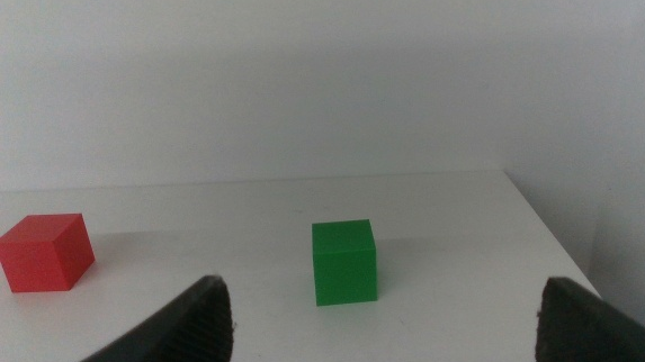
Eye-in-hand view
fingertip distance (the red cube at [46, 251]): 40.9 cm
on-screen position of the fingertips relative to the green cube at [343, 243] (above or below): below
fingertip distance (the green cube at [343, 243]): 28.5 cm
